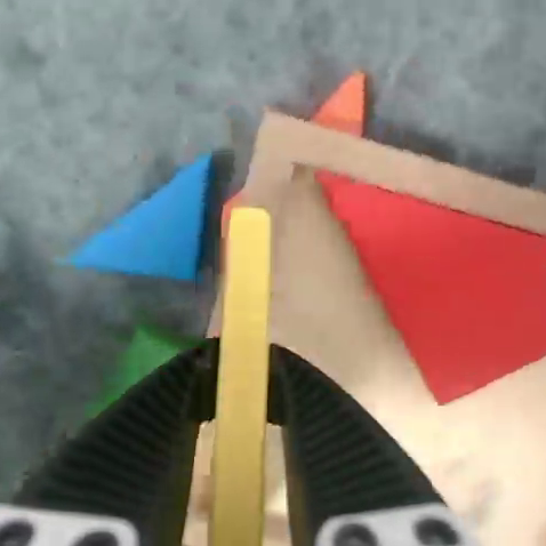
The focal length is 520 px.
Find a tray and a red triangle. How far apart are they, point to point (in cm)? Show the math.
Tray: pixel (438, 182), depth ≈ 13.5 cm
Red triangle: pixel (472, 284), depth ≈ 13.9 cm
Offset in the image plane ≈ 2.9 cm
Depth offset = 13.9 − 13.5 = 0.4 cm
Straight-line distance = √(offset in the image plane² + depth offset²) = √(2.9² + 0.4²) = 2.9 cm
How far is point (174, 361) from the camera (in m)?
0.118
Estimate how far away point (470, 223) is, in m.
0.135
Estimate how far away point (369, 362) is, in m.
0.159
